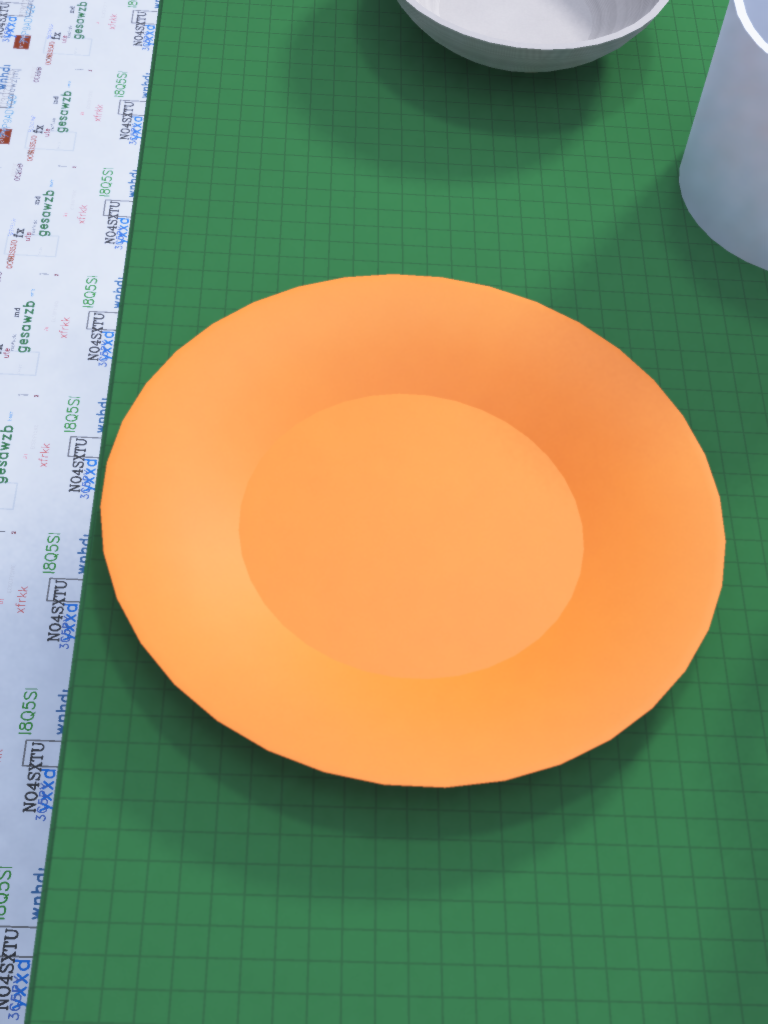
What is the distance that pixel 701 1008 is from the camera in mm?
408

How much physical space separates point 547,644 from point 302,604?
2.86 inches

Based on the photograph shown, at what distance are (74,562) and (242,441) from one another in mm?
986

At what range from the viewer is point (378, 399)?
20.18 inches

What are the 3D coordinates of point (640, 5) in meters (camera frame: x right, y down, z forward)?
(0.100, -0.198, 0.619)

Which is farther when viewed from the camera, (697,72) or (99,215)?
(99,215)

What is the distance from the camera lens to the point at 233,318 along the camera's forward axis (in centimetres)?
51.0

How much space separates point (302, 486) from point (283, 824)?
0.364 ft

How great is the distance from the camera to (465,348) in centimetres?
51.9

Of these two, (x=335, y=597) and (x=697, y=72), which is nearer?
(x=335, y=597)

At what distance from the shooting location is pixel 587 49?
581 mm

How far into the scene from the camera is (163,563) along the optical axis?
459mm

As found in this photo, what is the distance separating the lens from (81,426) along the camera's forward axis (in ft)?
5.052

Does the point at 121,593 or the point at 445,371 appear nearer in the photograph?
the point at 121,593

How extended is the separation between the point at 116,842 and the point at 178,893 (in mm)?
22

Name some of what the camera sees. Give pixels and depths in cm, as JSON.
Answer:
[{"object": "plate", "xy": [412, 530], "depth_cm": 48.4}]

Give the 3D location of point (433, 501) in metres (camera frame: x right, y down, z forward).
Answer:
(0.015, -0.003, 0.491)

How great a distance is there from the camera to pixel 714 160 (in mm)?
554
